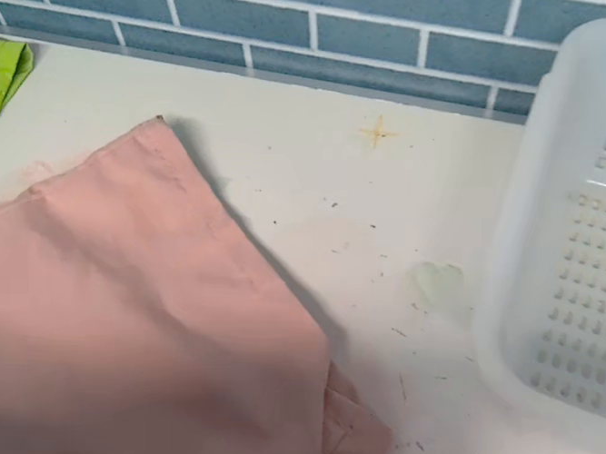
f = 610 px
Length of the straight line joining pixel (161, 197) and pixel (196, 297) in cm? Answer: approx. 8.8 centimetres
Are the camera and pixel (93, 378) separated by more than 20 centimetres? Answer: yep
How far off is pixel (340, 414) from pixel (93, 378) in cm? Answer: approx. 16.1 centimetres
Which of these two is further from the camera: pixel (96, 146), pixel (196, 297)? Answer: pixel (96, 146)
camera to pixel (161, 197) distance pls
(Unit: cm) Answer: approx. 48.0 centimetres
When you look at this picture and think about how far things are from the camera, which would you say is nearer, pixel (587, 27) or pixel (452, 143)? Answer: pixel (587, 27)
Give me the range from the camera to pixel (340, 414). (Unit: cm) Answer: approx. 37.2 centimetres
